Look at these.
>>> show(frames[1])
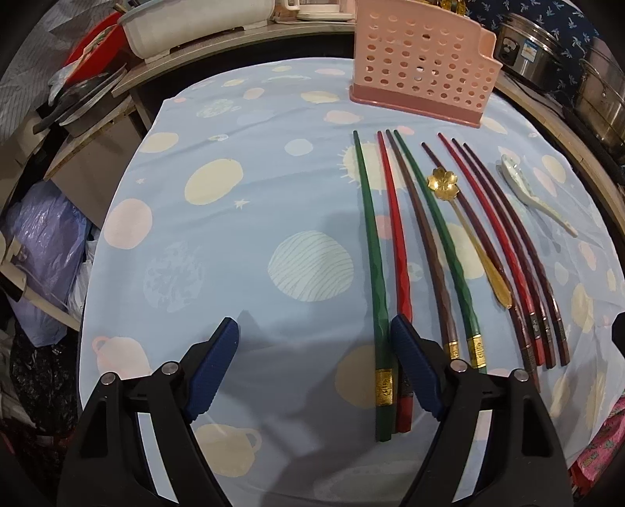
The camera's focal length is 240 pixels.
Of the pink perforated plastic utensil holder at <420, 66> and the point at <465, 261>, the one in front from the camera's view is the point at <465, 261>.
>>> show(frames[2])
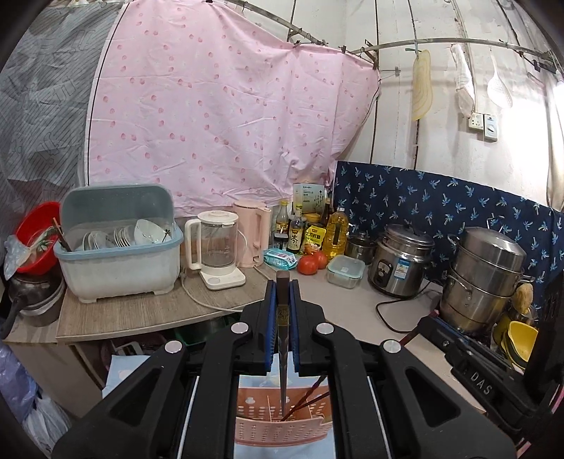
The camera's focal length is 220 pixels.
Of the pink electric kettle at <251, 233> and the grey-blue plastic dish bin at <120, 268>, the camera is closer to the grey-blue plastic dish bin.
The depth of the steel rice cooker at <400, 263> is seventy-two centimetres.
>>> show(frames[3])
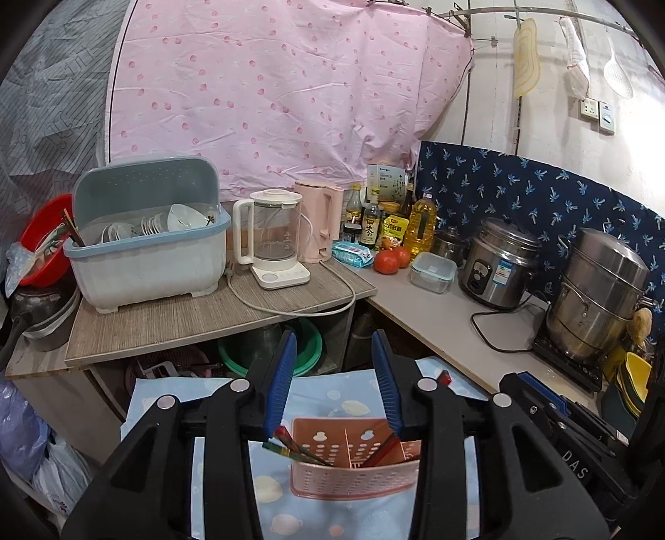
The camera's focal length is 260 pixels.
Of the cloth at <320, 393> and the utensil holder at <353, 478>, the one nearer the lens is the utensil holder.
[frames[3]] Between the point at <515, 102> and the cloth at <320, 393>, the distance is one hundred thirty-one centimetres.
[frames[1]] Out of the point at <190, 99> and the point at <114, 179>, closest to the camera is the point at <190, 99>.
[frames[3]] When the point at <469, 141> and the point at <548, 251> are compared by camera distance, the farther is the point at <469, 141>.
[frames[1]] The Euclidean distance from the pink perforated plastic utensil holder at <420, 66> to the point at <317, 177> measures nineteen centimetres.
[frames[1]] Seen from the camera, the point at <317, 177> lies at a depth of eighteen centimetres.
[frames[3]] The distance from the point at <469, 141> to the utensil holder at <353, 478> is one hundred thirty-one centimetres.
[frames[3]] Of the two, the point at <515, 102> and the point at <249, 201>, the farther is the point at <515, 102>.
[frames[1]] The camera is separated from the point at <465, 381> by six centimetres.
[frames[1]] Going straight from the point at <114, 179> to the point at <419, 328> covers seventy-seven centimetres.
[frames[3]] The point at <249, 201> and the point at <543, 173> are one hundred one centimetres apart.
